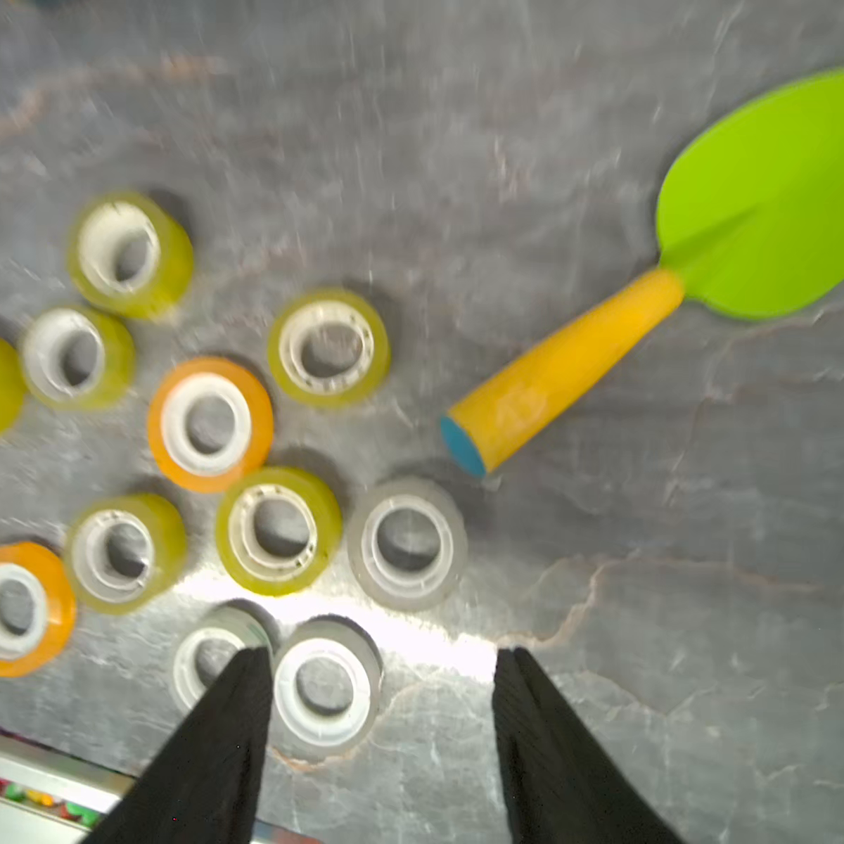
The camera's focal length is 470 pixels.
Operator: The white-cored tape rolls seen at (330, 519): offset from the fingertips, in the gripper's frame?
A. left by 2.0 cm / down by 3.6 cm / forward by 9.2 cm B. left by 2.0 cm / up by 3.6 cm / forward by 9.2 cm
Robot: A.
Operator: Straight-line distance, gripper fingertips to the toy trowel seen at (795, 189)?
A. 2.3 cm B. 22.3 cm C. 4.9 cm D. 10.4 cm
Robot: B.
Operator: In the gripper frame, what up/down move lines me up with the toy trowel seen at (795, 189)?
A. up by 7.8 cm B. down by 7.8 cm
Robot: A.
